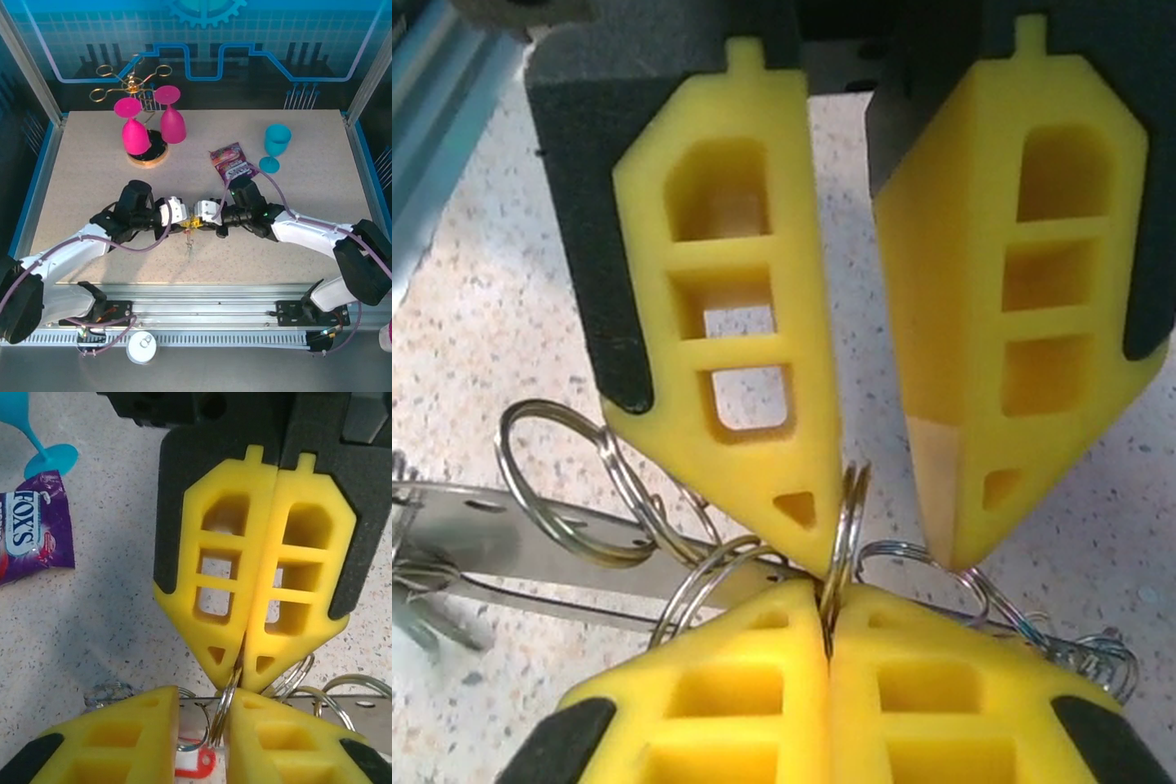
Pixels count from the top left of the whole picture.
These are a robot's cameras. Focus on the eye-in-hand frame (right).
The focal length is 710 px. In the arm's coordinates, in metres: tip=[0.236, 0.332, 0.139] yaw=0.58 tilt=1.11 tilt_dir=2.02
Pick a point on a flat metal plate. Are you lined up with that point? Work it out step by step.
Flat metal plate: pixel (457, 522)
Going straight down, the gripper lands at: (713, 753)
Offset right in the image ≈ -0.062 m
Offset up in the image ≈ 0.028 m
Image right, in the arm's axes = (cos(yaw), sin(yaw)) = (cos(0.58), sin(0.58)) = (0.836, 0.548)
Image up, in the arm's axes = (-sin(yaw), cos(yaw)) = (-0.548, 0.836)
Move = offset right × image right + offset up × image up = -0.062 × (0.836, 0.548) + 0.028 × (-0.548, 0.836) = (-0.067, -0.011) m
Goal = tip + move = (0.236, 0.332) + (-0.067, -0.011) = (0.169, 0.321) m
Distance to move = √((-0.067)² + (-0.011)²) = 0.068 m
Lined up (within 0.02 m)? 0.068 ≥ 0.02, so no
